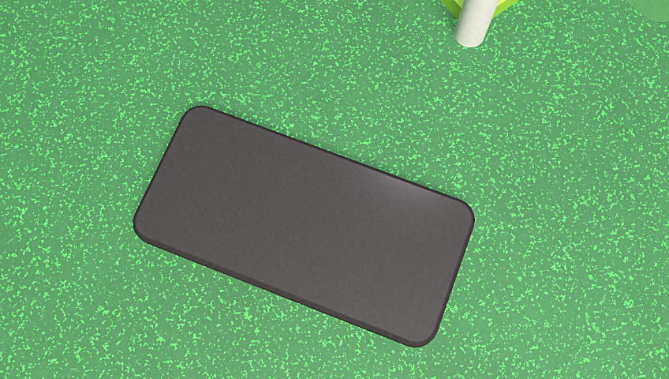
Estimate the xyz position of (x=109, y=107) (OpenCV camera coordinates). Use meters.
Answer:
(-0.108, -0.039, 0.356)

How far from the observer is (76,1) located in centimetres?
37.2

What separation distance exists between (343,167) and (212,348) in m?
0.099

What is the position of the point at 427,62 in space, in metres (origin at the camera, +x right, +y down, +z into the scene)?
(0.046, -0.062, 0.363)

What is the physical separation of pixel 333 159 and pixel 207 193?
59 mm

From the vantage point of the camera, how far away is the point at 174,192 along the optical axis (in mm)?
335

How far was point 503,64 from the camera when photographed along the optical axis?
0.362 m

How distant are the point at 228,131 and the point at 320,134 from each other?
0.142 feet

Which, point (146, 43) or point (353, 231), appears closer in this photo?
point (353, 231)

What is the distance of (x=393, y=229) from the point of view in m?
0.330

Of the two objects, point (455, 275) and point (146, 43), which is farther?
point (146, 43)

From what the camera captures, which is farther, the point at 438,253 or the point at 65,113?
the point at 65,113

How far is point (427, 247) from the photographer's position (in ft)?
1.074

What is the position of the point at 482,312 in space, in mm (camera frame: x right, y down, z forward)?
(65, 54, 327)

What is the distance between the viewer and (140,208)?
0.332 metres

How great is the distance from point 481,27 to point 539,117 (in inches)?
2.01

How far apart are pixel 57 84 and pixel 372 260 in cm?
17.5

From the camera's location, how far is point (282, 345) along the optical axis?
12.72 inches

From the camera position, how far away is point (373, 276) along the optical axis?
32.4 centimetres

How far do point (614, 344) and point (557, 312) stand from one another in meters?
0.027

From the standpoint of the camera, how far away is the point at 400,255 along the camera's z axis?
32.6 centimetres
